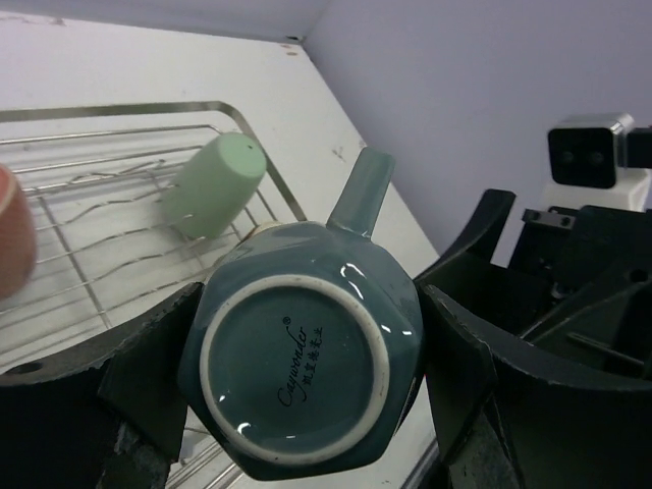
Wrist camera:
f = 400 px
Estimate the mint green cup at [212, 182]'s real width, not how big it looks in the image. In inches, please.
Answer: Approximately 2.7 in
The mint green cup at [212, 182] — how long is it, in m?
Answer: Approximately 0.122 m
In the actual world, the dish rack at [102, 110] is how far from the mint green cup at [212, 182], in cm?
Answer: Approximately 10.6 cm
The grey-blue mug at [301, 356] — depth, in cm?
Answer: Approximately 10.1 cm
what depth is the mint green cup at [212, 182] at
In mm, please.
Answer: Approximately 366 mm
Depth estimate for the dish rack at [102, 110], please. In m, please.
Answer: Approximately 0.332 m
